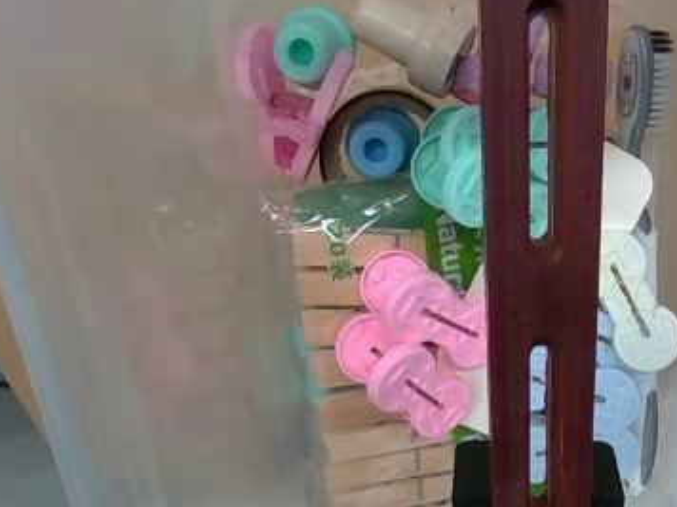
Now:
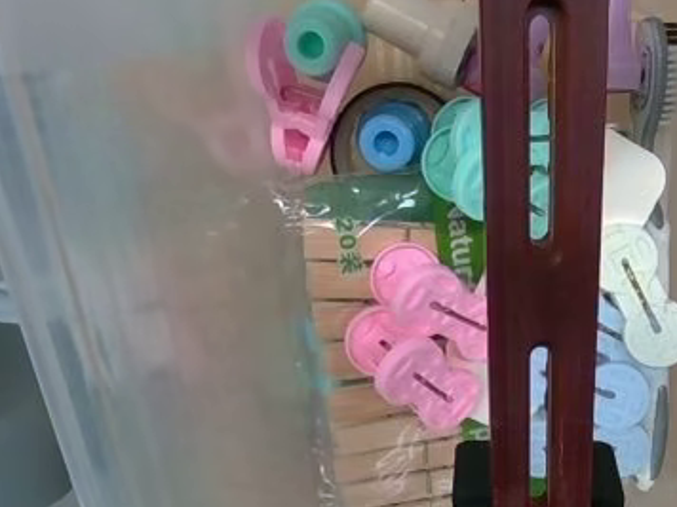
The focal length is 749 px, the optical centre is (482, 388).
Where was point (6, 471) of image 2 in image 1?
out of view
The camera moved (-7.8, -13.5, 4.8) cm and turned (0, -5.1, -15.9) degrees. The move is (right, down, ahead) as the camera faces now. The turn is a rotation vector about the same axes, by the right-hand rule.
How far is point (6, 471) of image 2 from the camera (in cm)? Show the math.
Same point in image 1: out of view, so can't triangulate
Depth ~ 38.4 cm
